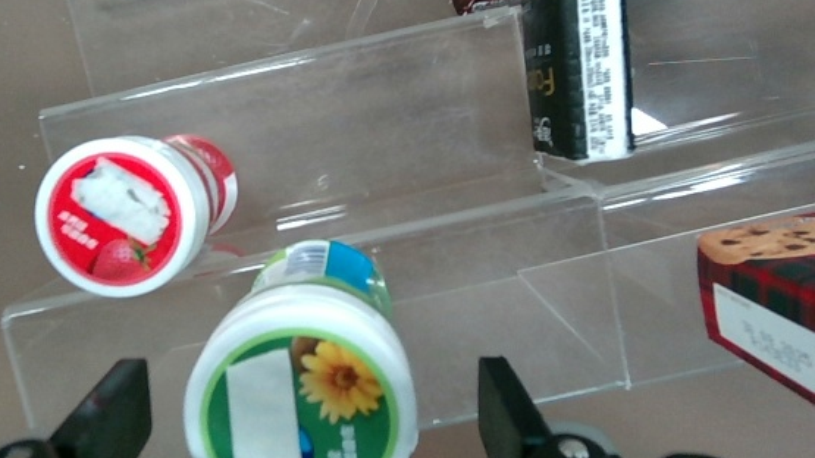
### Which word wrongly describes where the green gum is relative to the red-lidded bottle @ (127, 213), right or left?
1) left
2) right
1

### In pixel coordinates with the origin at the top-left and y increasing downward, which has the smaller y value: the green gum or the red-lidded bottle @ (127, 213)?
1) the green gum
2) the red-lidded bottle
2

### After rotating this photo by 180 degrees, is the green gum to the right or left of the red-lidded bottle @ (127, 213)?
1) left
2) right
1

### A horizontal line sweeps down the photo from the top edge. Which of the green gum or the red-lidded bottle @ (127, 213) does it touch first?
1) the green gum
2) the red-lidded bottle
2

